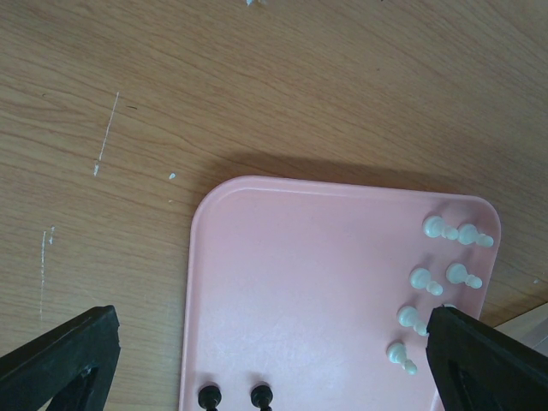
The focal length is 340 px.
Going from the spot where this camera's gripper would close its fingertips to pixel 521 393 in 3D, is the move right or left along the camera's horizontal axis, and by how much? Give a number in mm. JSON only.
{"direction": "right", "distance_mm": 44}

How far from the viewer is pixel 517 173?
0.251 m

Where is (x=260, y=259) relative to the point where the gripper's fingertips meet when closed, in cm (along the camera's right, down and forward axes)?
(-0.7, -0.1, 12.0)

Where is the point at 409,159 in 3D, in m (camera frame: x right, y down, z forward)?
(0.094, -0.032, 0.227)

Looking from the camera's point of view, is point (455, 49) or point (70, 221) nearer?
point (70, 221)

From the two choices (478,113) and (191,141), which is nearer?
(191,141)

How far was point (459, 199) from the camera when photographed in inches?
9.10

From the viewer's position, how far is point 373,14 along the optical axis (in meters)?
0.198

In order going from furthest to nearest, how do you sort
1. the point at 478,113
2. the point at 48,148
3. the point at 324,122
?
1. the point at 478,113
2. the point at 324,122
3. the point at 48,148

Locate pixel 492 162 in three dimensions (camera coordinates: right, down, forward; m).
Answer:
(0.163, -0.033, 0.243)

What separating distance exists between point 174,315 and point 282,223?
3.58 inches

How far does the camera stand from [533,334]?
266 millimetres

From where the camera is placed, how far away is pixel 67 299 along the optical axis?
194 millimetres

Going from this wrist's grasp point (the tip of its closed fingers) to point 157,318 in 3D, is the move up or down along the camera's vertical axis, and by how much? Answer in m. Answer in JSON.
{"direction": "down", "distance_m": 0.036}

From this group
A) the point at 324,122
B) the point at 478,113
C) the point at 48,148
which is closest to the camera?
the point at 48,148

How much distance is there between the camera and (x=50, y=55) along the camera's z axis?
0.542 ft

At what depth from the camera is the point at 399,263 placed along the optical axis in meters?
0.241

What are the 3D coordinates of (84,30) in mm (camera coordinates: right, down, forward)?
(-94, -89, 166)

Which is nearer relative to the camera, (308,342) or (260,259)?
(260,259)

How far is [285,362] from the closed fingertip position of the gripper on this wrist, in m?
0.163

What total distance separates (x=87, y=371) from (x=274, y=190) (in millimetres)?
142

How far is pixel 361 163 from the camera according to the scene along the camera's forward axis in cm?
21.9

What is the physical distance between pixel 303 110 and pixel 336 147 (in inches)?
1.24

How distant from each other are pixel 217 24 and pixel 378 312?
0.218 meters

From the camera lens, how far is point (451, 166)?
236 millimetres

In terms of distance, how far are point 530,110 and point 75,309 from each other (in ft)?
1.096

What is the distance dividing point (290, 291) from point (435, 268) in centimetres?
11.3
